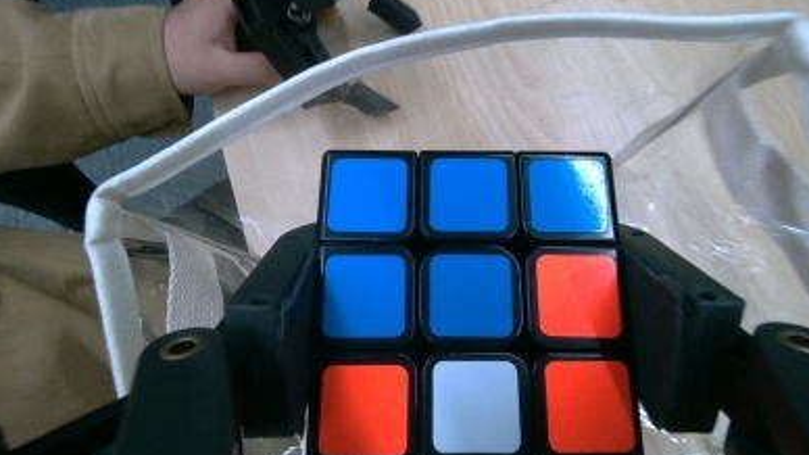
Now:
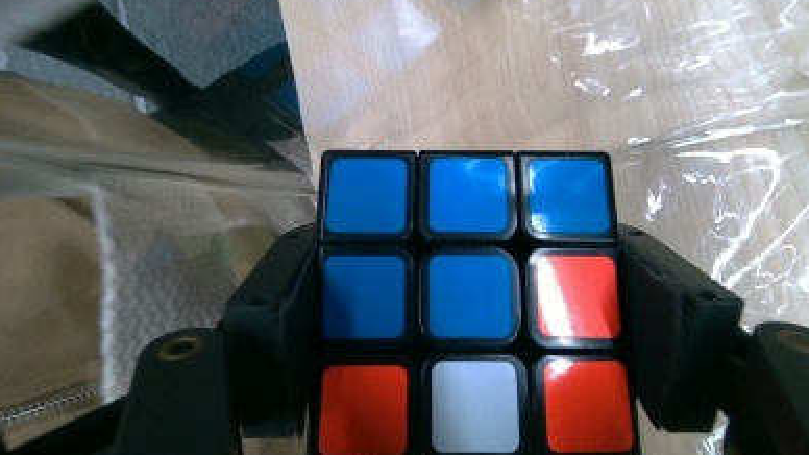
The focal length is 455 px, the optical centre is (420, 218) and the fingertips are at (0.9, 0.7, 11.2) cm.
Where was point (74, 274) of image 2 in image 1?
[67, 354]
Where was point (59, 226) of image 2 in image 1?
[61, 320]
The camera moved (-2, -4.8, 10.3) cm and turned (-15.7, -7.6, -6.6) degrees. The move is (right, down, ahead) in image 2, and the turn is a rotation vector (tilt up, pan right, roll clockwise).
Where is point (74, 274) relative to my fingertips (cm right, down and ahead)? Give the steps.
Same point in image 1: (67, 354)
Lens distortion: small
Corrected for the turn = (67, 354) rotated by (15.7, 7.6, 6.6) degrees = (159, 187)
Parallax in y = 187 − 274 = -87 px
Pixels from centre = 187 − 218 = -31 px
Depth = (focal length × move down − pixels from centre × move ahead) ÷ parallax = (455 × (-4.8) − (-31) × 10.3) ÷ (-87) = (-2184 − (-319.3)) ÷ (-87) = -1864.7 ÷ (-87) = 21.4 cm
Right of the camera ≈ -16.5 cm
Down from the camera ≈ 2.7 cm
From the fingertips = (right, down, depth) − fingertips = (-16.5, 2.7, 21.4) − (0.9, 0.7, 11.2) = (-17.4, 2.0, 10.2) cm
Between the fingers? no
